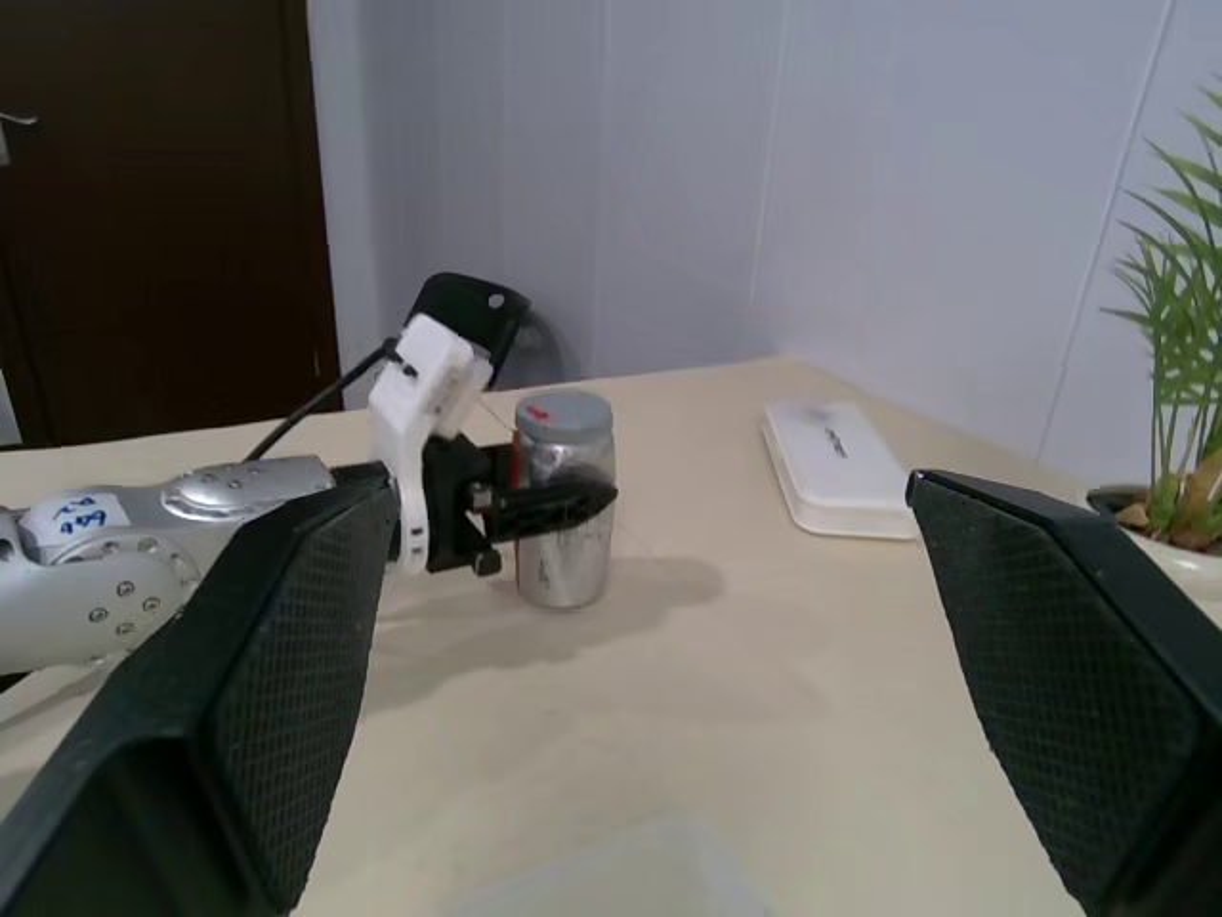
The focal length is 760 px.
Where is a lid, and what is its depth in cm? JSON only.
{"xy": [554, 415], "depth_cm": 37.1}
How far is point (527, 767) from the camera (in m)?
0.311
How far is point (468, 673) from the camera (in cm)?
36.4
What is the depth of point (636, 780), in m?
0.307
